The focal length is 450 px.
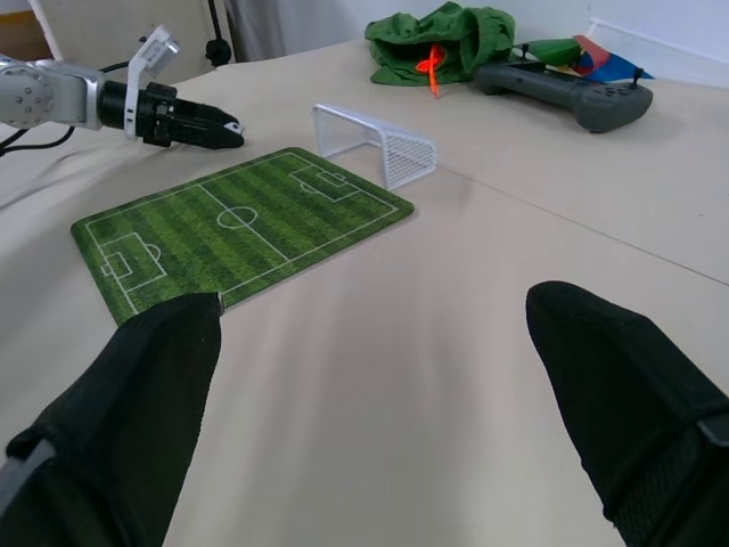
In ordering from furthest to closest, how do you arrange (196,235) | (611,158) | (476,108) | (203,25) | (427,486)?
(203,25)
(476,108)
(611,158)
(196,235)
(427,486)

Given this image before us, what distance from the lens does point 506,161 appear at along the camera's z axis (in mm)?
447

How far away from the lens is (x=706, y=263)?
29.4cm

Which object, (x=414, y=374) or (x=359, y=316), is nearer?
(x=414, y=374)

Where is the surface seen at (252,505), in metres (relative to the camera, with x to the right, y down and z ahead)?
(-0.044, 0.101, 0.191)

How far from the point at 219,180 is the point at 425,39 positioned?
1.250 ft

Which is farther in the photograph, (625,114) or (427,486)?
(625,114)

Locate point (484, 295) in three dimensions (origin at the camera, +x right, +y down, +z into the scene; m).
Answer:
(0.082, 0.016, 0.286)

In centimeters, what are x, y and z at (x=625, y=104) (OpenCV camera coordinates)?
(28.4, -17.4, 46.8)

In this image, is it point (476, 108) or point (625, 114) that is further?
point (476, 108)

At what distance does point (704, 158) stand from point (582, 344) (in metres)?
0.459

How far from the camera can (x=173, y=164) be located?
49.3 cm

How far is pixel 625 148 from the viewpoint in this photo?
1.474 feet

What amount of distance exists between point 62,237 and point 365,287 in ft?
0.907

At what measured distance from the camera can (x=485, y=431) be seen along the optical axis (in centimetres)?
21.0

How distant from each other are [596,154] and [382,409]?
0.367m

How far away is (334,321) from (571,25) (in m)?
0.685

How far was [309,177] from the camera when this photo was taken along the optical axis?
443mm

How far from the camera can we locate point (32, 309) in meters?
0.308

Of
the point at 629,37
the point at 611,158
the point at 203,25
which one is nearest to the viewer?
the point at 611,158

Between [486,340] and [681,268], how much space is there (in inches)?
5.92

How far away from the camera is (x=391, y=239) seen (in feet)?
1.139

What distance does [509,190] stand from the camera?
1.303ft
